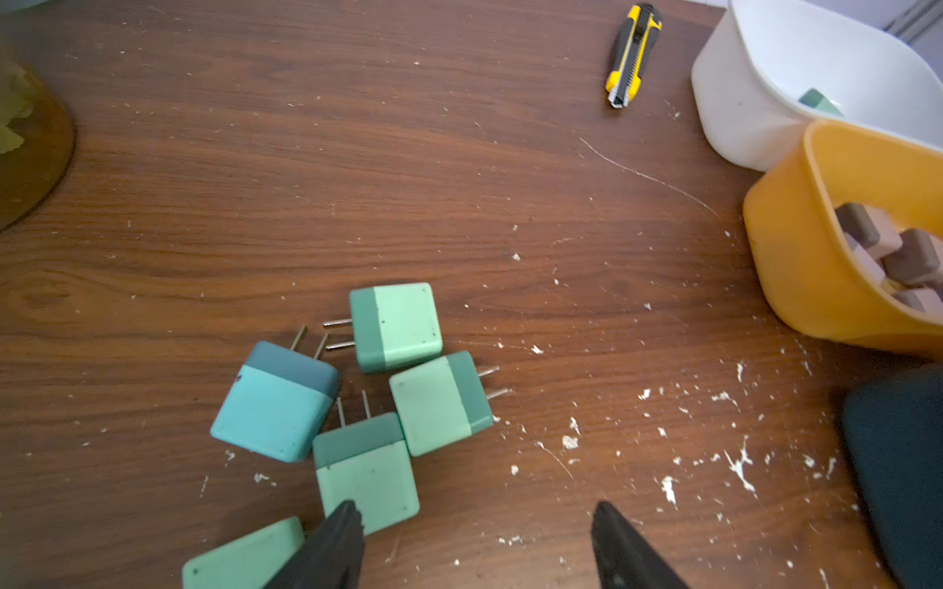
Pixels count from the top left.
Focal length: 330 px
forward end effector travel left to the yellow bin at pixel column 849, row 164 - 0.25 metres.
gripper-frame vertical shift to the yellow bin - Up by 0.07 metres.
left/right shift for the yellow bin - Right by 0.33 metres.
